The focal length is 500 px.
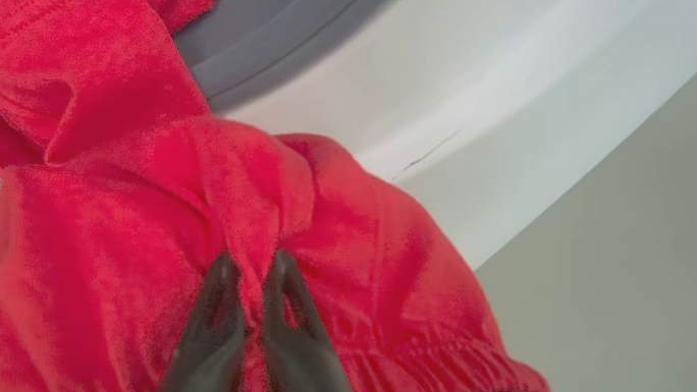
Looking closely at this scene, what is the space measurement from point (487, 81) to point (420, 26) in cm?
4.4

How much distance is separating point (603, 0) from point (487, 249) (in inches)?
7.93

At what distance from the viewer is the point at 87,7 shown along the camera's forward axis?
0.14 meters

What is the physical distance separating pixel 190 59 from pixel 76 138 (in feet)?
0.20

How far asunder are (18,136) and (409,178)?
17.5 centimetres

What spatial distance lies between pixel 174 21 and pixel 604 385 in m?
0.56

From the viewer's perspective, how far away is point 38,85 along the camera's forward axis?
0.464ft

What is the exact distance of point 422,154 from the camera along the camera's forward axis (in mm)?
245

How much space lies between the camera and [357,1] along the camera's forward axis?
0.578ft

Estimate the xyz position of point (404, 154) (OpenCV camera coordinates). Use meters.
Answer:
(0.026, -0.020, 0.246)

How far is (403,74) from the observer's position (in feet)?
0.71

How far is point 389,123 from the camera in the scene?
239 millimetres

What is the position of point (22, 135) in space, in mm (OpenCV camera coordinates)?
(-113, -21, 154)

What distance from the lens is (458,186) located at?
277mm

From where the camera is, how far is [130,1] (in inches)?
5.95

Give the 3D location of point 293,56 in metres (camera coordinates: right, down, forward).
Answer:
(-0.020, -0.054, 0.190)

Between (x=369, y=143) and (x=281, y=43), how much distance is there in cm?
7.9

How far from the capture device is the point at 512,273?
0.61 meters
